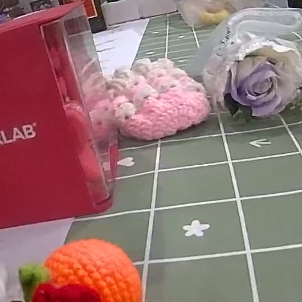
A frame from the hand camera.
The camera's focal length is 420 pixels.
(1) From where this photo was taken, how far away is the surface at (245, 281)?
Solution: 7.0 inches
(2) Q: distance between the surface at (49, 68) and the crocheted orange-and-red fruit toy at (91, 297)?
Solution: 5.1 inches
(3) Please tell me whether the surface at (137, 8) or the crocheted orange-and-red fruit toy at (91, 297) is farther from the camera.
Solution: the surface at (137, 8)
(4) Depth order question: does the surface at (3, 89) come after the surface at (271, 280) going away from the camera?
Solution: yes
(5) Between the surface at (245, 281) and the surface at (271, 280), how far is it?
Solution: 0.5 inches
